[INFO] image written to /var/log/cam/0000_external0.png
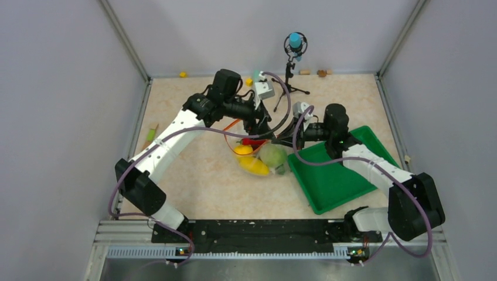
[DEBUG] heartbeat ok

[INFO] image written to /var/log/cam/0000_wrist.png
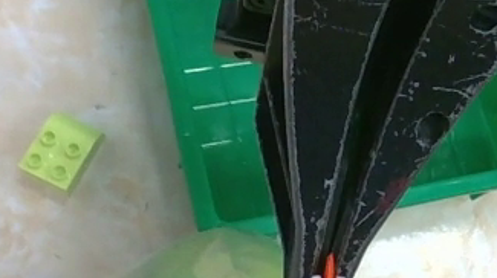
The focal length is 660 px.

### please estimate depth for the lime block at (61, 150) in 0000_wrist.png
The camera is 39.9 cm from the lime block at (61, 150) in 0000_wrist.png.

